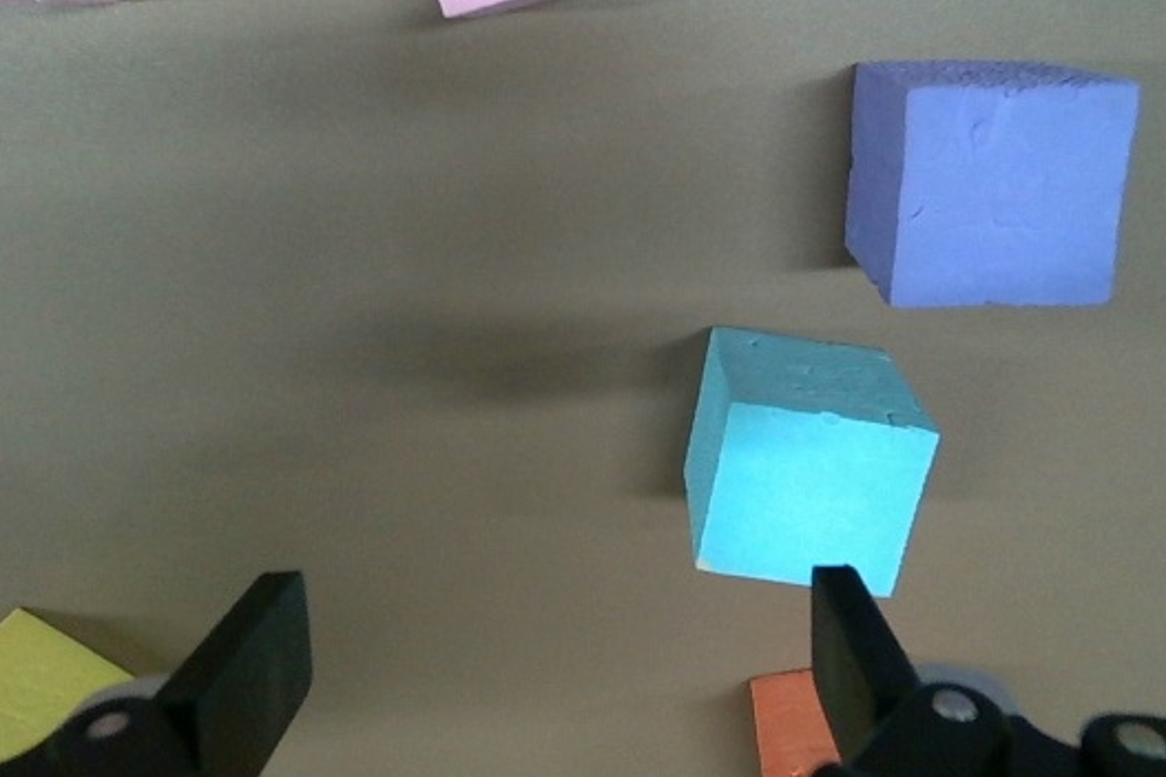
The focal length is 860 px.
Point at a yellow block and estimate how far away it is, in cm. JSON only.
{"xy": [21, 685], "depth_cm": 32.1}
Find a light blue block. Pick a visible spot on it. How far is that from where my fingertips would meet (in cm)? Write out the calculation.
Where the fingertips would meet: at (561, 581), depth ≈ 16.4 cm
Light blue block: at (813, 448), depth ≈ 24.6 cm
Forward = object depth − fingertip depth = 24.6 − 16.4 = 8.2 cm
Right of the fingertips ≈ 6.7 cm
Down from the fingertips ≈ -0.8 cm
Straight-line distance = √(forward² + right² + down²) = √(8.2² + 6.7² + (-0.8)²) = 10.6 cm
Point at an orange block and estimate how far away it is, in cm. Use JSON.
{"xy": [793, 729], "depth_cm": 31.7}
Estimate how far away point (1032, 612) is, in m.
0.330
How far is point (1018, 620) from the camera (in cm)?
33.1
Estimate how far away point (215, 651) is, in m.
0.120
